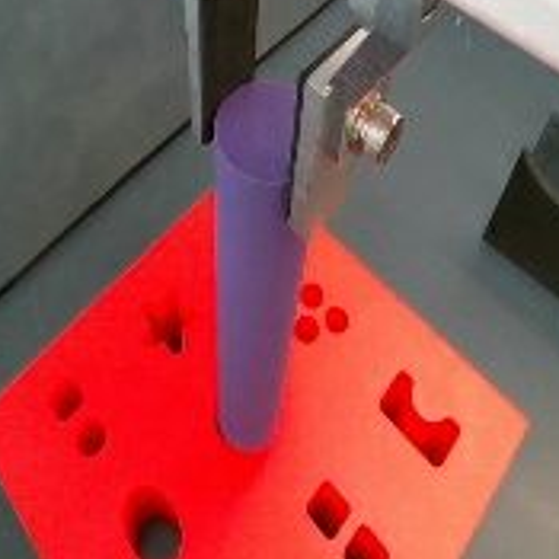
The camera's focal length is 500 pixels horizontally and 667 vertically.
Give me the range from the camera to pixel (145, 289).

12.8 in

How far away from the viewer does pixel (333, 110) sit?

4.8 in

Let me know how far beyond pixel (346, 384) pixel (493, 78) sits along the viewing direction.

8.5 in

Pixel (110, 445) is less than 7 in from camera, true? Return a boolean.

false

Check whether the distance from the camera to pixel (525, 515) exceeds 20 in. Return a boolean.

false

So how far away from us is pixel (14, 311) in this picture?

14.4 in

